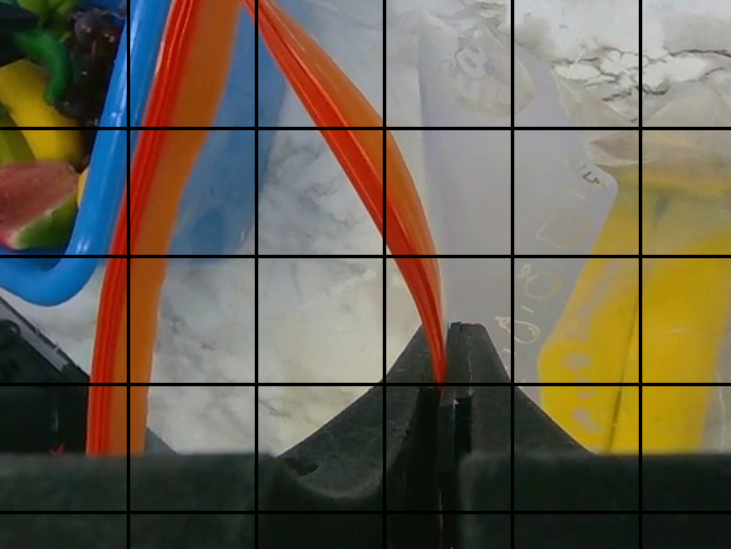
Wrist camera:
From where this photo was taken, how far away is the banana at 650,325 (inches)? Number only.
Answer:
10.9
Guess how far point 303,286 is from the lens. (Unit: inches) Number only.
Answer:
16.8
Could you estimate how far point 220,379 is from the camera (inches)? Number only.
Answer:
18.2
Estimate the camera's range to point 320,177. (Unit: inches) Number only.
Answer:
16.7
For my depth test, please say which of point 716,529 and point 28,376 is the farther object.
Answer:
point 28,376
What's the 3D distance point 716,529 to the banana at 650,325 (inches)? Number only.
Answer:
10.6
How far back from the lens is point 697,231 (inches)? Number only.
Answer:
11.1
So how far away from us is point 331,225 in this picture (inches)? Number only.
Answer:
16.4
